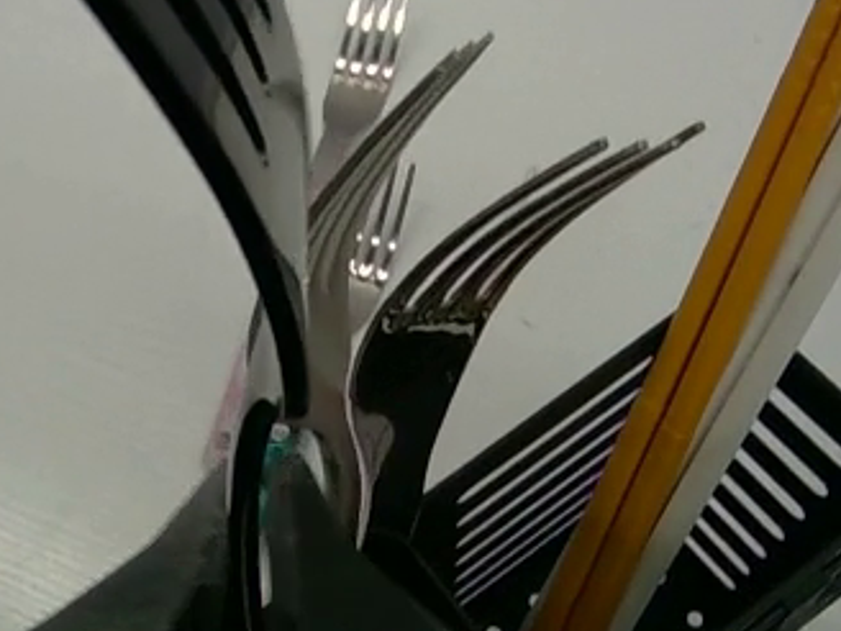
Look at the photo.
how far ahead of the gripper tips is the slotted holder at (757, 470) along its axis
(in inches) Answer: approx. 1.0 in
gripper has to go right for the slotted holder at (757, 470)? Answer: yep
